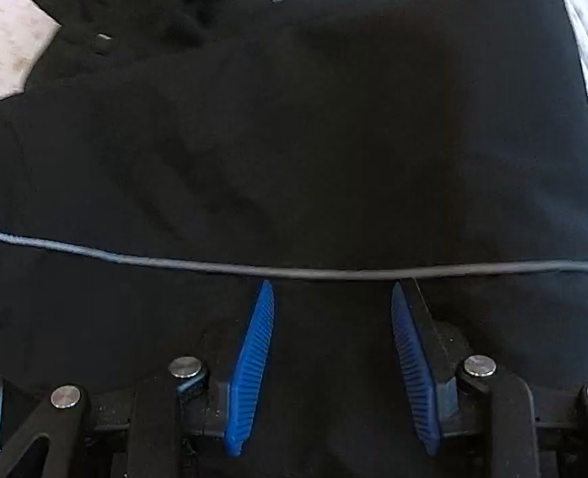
For this image, determine the depth of the surface at column 77, row 269. Around 21.0cm.
Can you see whether the surface at column 356, row 124 or the surface at column 574, row 314 is farther from the camera? The surface at column 356, row 124, by depth.
What is the distance between the surface at column 574, row 314 and the surface at column 356, row 124, measured point to point? About 11.9cm, straight-line.
